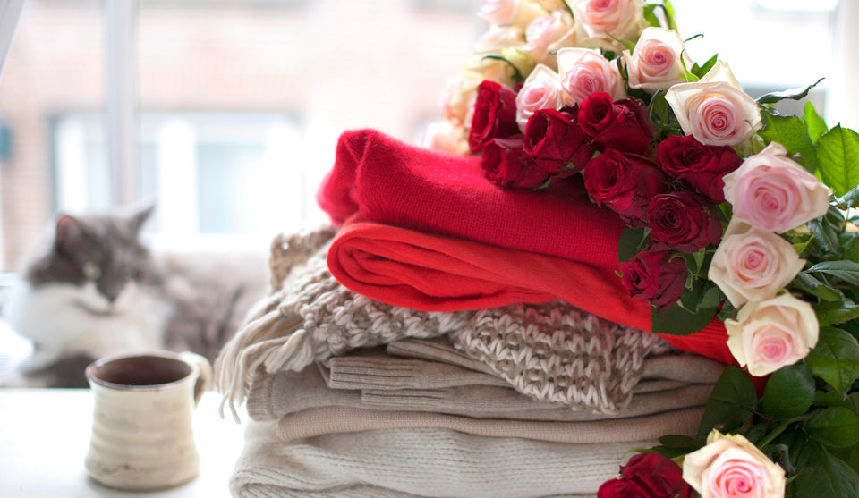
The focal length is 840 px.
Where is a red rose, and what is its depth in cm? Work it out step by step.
Position in the image: (625, 184)
Endpoints: (588, 164), (650, 198)
Span in pixels = sqrt((650 - 588)^2 + (198 - 164)^2) = 71 px
True span: about 4.7 cm
Distance = focal length * true span / span in pixels = 840 * 4.7 / 71 = 55.6 cm
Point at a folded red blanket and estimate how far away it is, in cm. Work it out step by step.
Position in the image: (475, 237)
Endpoints: (321, 190), (722, 326)
Span in pixels = sqrt((722 - 321)^2 + (326 - 190)^2) = 423 px
True span: about 30.5 cm
Distance = focal length * true span / span in pixels = 840 * 30.5 / 423 = 60.6 cm
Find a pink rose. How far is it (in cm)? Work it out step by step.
Position in the image: (775, 191)
Endpoints: (725, 179), (829, 206)
Span in pixels = sqrt((829 - 725)^2 + (206 - 179)^2) = 107 px
True span: about 6.2 cm
Distance = focal length * true span / span in pixels = 840 * 6.2 / 107 = 48.7 cm
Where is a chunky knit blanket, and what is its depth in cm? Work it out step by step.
Position in the image: (484, 334)
Endpoints: (251, 316), (667, 349)
Span in pixels = sqrt((667 - 251)^2 + (349 - 316)^2) = 417 px
True span: about 30.9 cm
Distance = focal length * true span / span in pixels = 840 * 30.9 / 417 = 62.2 cm
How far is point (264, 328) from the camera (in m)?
0.645
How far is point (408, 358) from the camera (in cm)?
64.1
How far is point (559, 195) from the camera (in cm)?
62.5
